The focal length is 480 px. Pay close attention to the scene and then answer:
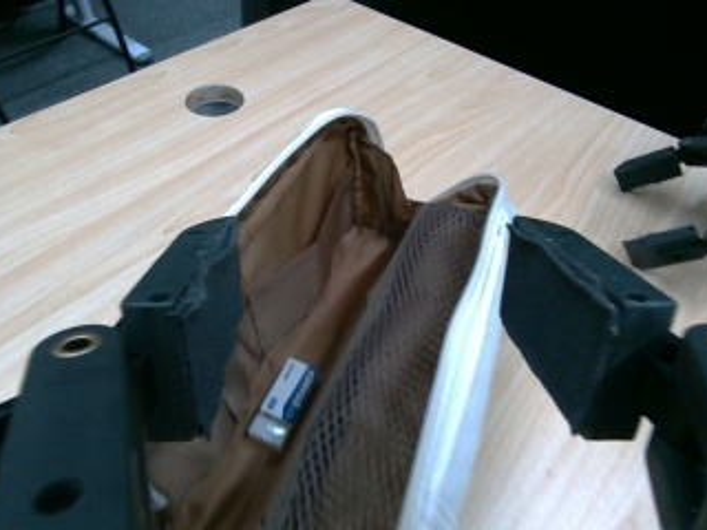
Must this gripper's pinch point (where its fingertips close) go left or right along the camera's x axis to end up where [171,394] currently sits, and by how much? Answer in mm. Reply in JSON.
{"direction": "left", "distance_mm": 36}

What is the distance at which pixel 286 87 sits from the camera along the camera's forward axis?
43.1cm

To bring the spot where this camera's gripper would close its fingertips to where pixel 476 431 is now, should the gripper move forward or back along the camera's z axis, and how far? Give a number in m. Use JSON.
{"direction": "forward", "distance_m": 0.052}

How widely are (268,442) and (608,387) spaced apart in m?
0.172

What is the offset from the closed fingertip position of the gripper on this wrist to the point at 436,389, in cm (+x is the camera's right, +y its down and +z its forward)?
(2.0, 3.8, 4.4)

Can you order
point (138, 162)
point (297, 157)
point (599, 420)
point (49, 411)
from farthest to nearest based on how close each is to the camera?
point (138, 162) → point (297, 157) → point (599, 420) → point (49, 411)

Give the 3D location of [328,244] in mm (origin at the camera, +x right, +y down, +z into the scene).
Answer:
(-14, -11, 258)

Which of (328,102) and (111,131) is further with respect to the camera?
(328,102)

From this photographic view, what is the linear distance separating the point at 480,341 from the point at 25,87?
184.3cm

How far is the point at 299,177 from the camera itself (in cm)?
21.4

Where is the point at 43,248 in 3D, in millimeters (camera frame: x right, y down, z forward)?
(-193, -10, 291)

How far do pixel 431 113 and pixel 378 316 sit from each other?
26.7cm

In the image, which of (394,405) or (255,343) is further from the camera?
(255,343)

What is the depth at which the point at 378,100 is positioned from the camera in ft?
1.405

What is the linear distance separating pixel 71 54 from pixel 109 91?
5.220 ft

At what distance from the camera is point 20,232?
0.976ft

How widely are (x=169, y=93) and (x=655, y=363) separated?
1.398 feet

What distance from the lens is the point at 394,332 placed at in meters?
0.204

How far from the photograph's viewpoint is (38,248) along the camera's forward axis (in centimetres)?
29.1

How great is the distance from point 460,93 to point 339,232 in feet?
0.776

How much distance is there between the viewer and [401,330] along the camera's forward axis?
0.668ft

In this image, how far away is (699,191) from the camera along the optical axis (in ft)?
1.256

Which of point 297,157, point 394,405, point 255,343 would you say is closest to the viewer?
point 394,405

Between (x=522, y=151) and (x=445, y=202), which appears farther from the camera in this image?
(x=522, y=151)

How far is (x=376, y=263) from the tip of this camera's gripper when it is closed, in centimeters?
19.0

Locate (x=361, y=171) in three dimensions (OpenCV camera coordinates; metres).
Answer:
(0.004, -0.054, 0.277)

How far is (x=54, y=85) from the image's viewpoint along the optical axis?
1.535 m
